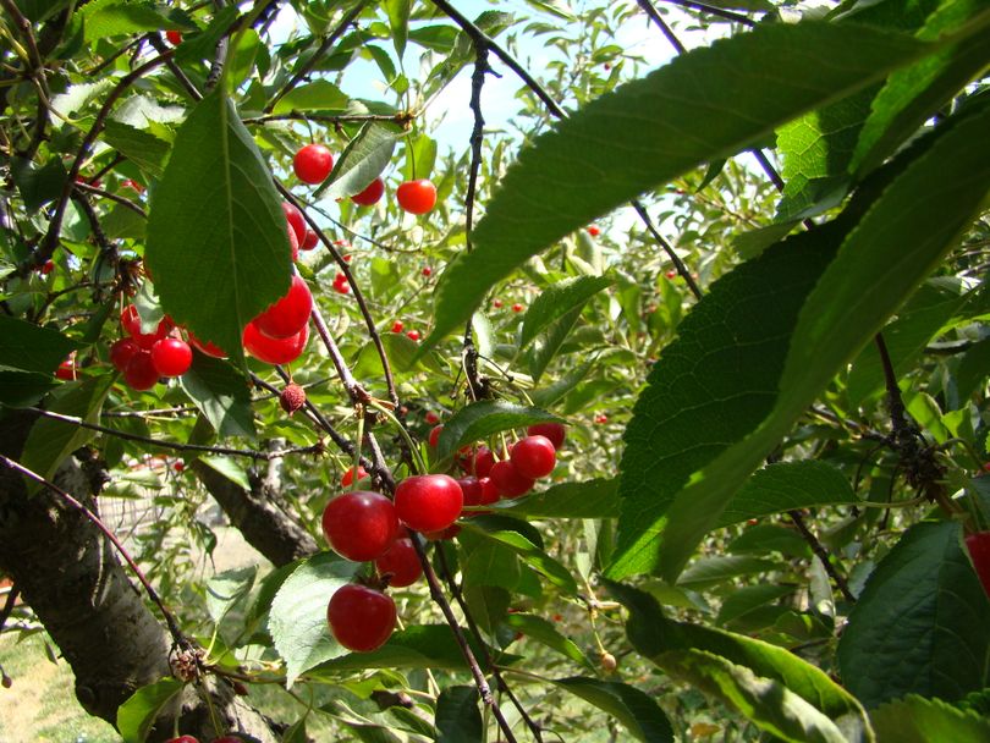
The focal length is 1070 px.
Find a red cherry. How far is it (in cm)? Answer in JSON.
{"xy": [359, 524], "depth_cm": 28.8}
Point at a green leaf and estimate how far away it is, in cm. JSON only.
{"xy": [660, 137], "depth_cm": 16.8}
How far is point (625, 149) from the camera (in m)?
0.169
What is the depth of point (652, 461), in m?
0.203
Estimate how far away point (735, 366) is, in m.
0.195
